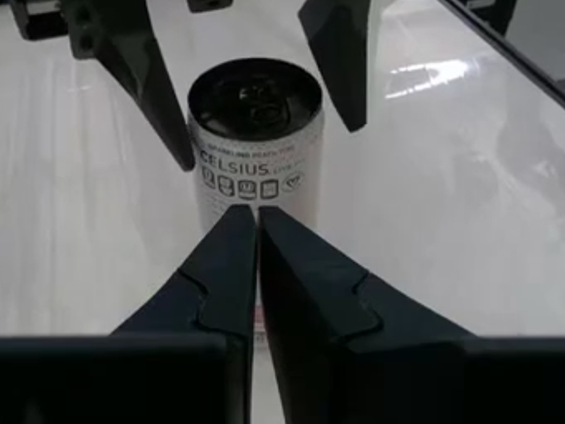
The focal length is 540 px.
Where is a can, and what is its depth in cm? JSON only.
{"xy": [241, 149], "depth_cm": 21.1}
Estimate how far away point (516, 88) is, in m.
0.484
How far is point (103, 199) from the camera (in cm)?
41.2
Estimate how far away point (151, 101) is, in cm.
23.3
